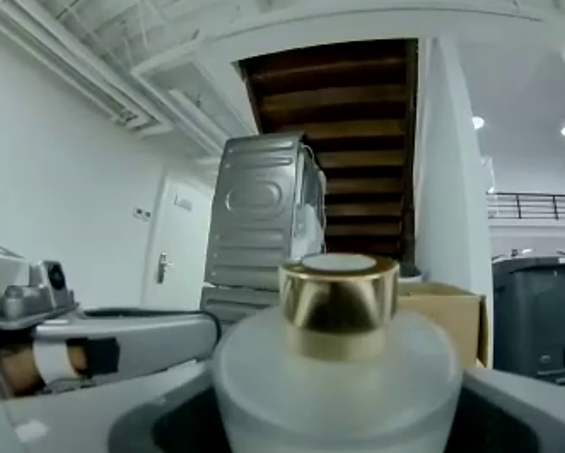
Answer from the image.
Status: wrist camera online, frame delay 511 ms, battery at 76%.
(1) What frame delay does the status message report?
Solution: 511 ms
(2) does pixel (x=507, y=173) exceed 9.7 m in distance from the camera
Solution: no
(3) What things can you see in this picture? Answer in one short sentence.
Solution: There is a frosted bottle with a shiny gold top, a cardboard box, a tall grey metal appliance, a staircase, a white door and a dark bin.
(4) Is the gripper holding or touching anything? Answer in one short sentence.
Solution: It seems to have a frosted container with a metallic top between its jaws.
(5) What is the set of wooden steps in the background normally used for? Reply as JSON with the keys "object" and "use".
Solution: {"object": "stairs", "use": "walking up or down between floors"}
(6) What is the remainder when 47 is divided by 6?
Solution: The remainder is 5.
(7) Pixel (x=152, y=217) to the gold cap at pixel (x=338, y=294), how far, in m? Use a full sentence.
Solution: The Euclidean distance from pixel (x=152, y=217) to the gold cap at pixel (x=338, y=294) measures 3.04 m.
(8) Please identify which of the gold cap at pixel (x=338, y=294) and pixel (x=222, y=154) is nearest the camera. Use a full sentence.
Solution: Of the gold cap at pixel (x=338, y=294) and pixel (x=222, y=154), the one in front from the camera's view is the gold cap at pixel (x=338, y=294).
